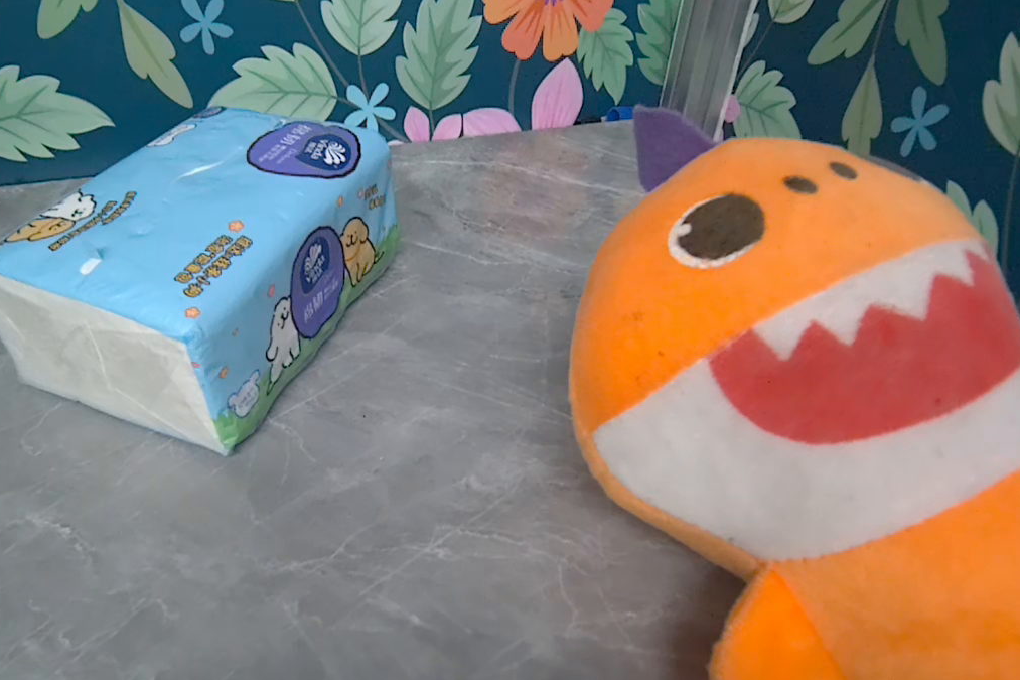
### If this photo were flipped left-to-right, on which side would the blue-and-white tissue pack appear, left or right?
right

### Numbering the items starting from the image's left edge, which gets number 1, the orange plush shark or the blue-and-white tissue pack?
the blue-and-white tissue pack

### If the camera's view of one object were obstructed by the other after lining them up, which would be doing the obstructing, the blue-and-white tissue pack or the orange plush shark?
the orange plush shark

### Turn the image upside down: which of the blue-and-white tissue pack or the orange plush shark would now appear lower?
the blue-and-white tissue pack

